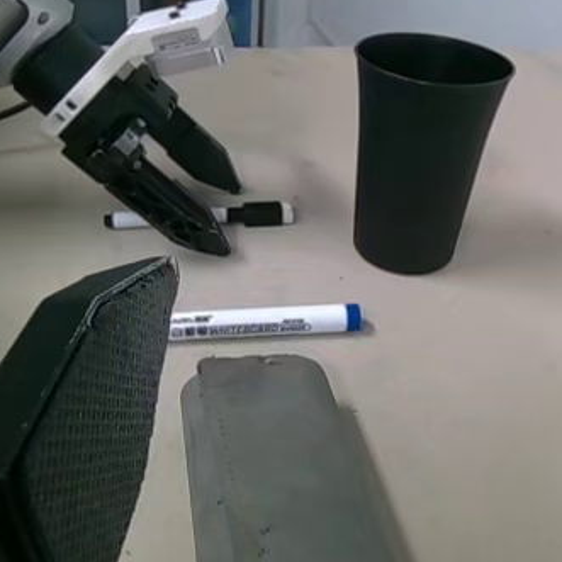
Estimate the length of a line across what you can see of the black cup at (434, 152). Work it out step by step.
Real size ≈ 12.4 cm
Endpoints: (433, 271), (435, 36)
Size in pixels = sqrt((435 - 433)^2 + (271 - 36)^2) = 235 px
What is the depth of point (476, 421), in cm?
26.1
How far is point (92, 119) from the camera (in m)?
0.314
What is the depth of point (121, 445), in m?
0.078
